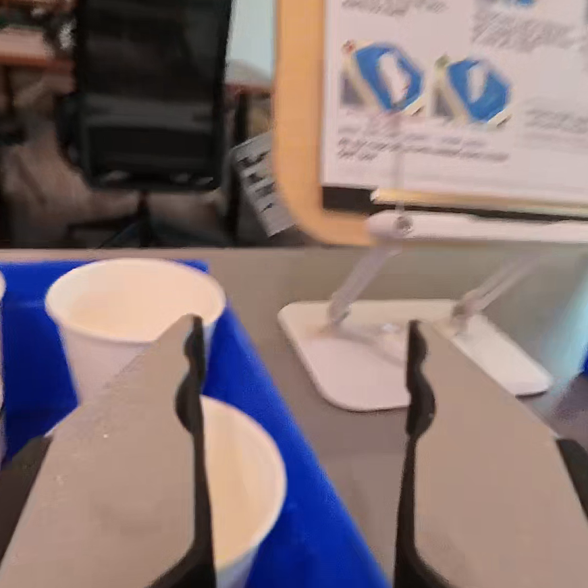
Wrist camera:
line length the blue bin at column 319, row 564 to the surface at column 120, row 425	0.139 m
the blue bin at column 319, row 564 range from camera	0.197 m
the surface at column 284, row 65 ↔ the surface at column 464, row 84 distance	0.120 m
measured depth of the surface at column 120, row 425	0.092 m
